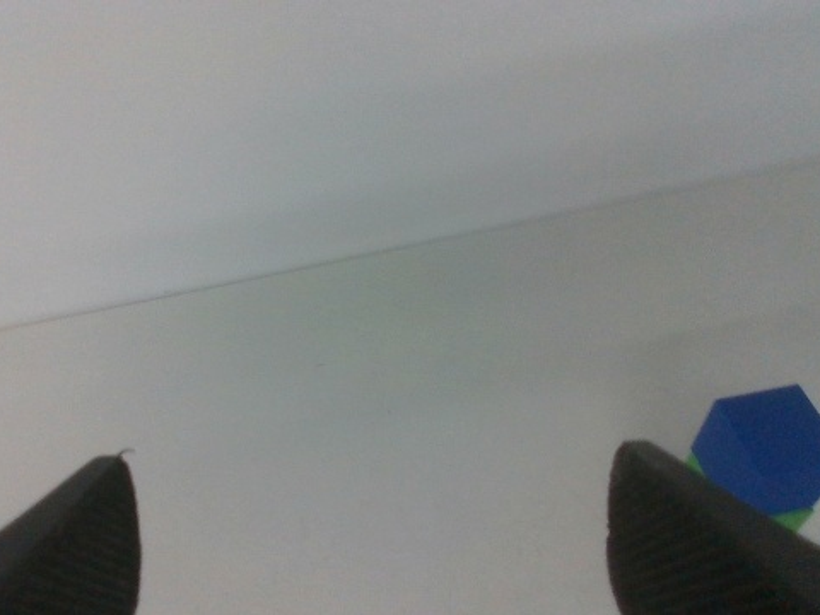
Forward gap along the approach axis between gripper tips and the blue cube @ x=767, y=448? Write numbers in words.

Two hundred fifty millimetres

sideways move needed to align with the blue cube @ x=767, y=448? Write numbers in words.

Two hundred fifteen millimetres to the right

